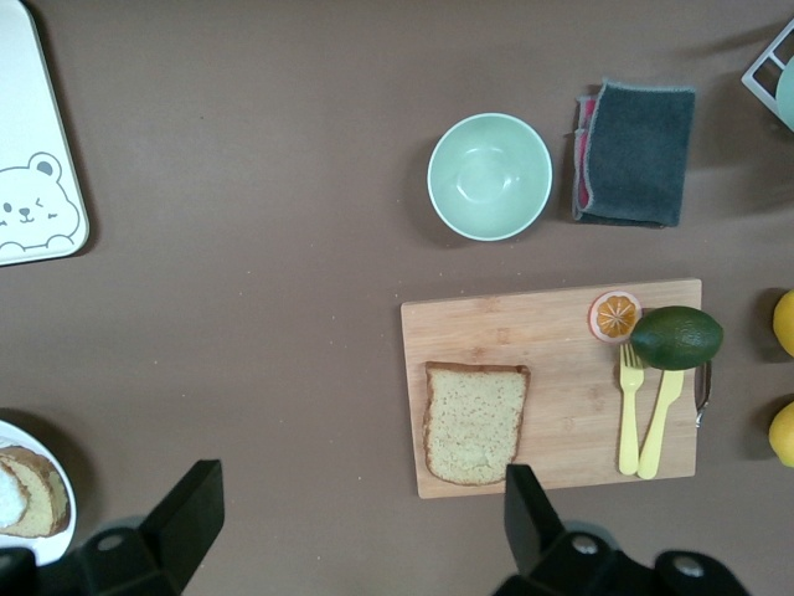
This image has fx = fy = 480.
Operator: Is the wooden cutting board at (x=539, y=329)'s pixel x-coordinate greater than half the image width?
Robot: yes
Operator: From the camera's own point of view, is the wooden cutting board at (x=539, y=329) toward its left or right?
Robot: right
